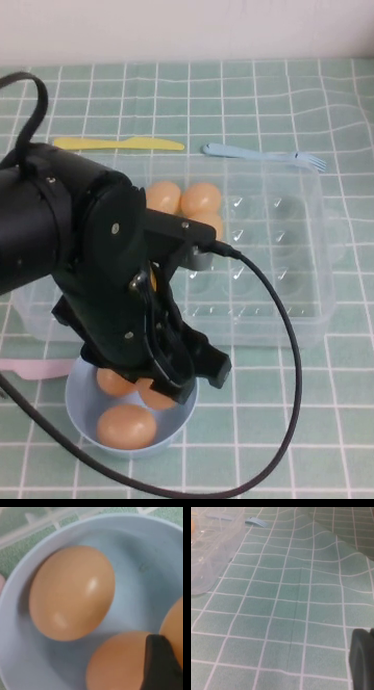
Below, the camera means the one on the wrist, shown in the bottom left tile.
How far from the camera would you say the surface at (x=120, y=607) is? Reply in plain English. The surface at (x=120, y=607) sits 19.8 cm from the camera.
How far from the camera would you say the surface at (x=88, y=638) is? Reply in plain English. The surface at (x=88, y=638) sits 20.0 cm from the camera.
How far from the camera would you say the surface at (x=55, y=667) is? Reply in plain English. The surface at (x=55, y=667) sits 19.7 cm from the camera.
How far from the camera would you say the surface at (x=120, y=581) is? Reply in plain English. The surface at (x=120, y=581) sits 19.4 cm from the camera.
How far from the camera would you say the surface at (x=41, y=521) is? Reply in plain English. The surface at (x=41, y=521) sits 17.8 cm from the camera.
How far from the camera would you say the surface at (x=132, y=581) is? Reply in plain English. The surface at (x=132, y=581) sits 19.4 cm from the camera.
